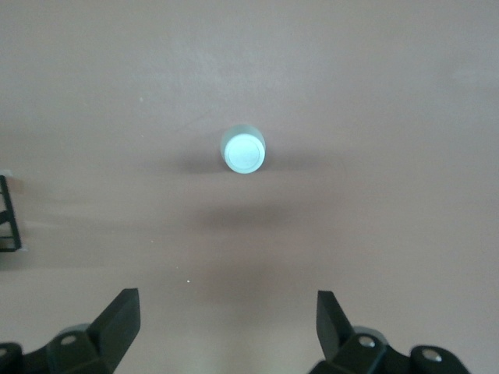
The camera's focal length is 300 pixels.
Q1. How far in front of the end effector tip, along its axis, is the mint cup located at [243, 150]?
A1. 0.265 m.

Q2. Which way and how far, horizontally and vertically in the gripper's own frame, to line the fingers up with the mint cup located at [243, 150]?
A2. Right by 0.002 m / up by 0.081 m.

